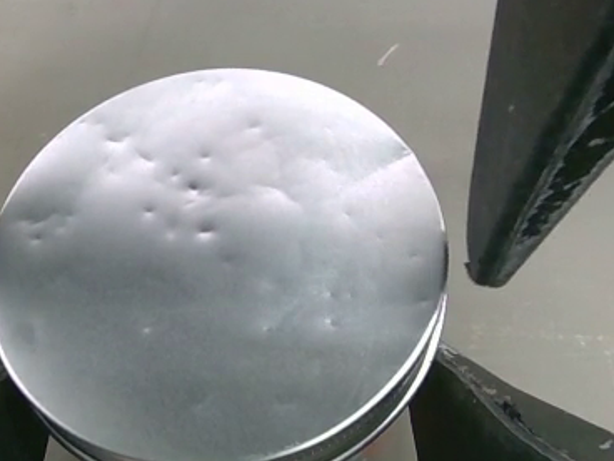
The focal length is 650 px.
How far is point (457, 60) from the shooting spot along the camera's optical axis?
227mm

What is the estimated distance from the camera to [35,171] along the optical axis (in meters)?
0.122

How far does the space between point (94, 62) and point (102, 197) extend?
0.142 meters

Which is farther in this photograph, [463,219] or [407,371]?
[463,219]

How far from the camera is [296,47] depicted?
236 mm

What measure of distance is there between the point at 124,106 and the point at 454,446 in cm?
9.0

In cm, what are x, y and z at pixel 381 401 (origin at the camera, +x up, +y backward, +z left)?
(-2.6, -9.8, -1.1)

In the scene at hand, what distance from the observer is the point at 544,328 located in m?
0.176

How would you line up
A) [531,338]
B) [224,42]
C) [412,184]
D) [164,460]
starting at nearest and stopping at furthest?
[164,460] < [412,184] < [531,338] < [224,42]

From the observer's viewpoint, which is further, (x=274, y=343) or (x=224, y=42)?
(x=224, y=42)

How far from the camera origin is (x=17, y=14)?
25.9 centimetres

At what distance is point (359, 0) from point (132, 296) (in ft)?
0.575

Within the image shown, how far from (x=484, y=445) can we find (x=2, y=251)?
0.088 meters

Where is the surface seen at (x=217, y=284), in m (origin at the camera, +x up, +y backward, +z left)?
(-0.009, -0.107, 0.015)

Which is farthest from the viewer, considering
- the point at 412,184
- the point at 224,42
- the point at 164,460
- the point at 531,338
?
the point at 224,42

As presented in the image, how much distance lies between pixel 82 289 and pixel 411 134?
0.132m

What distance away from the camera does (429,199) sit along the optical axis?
116mm

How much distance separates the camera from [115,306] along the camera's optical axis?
0.346 ft

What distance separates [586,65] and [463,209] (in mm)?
132

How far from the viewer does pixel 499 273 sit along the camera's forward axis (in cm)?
10.2

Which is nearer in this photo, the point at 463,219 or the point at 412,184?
the point at 412,184

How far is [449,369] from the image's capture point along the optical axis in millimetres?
123

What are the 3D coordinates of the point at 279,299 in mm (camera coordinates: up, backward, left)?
(-11, -105, 5)
